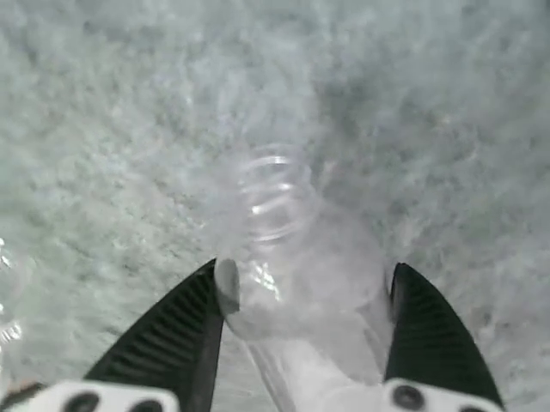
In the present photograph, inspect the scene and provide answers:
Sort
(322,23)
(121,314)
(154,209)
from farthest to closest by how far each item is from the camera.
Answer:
(121,314), (154,209), (322,23)

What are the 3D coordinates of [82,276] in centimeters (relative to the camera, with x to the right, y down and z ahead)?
(-8.4, 2.9, 16.3)

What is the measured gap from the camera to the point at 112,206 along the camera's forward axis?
138 millimetres

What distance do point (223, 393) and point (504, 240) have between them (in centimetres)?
15.2

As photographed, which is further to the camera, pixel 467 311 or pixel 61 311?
pixel 61 311

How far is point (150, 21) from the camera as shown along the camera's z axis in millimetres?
99

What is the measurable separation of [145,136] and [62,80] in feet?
0.090

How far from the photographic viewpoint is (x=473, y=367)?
0.084 metres

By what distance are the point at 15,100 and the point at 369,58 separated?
107mm

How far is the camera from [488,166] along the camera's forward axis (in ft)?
0.348

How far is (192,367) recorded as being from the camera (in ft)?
0.274

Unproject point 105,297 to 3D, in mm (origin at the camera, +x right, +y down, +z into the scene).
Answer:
(-77, 39, 168)

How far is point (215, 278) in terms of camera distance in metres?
0.117

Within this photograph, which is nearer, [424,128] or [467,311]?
[424,128]

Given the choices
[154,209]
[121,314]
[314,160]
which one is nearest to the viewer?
[314,160]

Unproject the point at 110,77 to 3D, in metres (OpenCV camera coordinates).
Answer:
(-0.049, -0.037, 0.110)

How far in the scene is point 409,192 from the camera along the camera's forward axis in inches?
4.50

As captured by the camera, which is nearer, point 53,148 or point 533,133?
point 533,133

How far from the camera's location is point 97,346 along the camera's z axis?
0.628 ft

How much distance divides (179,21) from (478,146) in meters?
0.084

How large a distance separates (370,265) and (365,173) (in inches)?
1.20

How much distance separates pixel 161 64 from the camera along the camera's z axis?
105mm
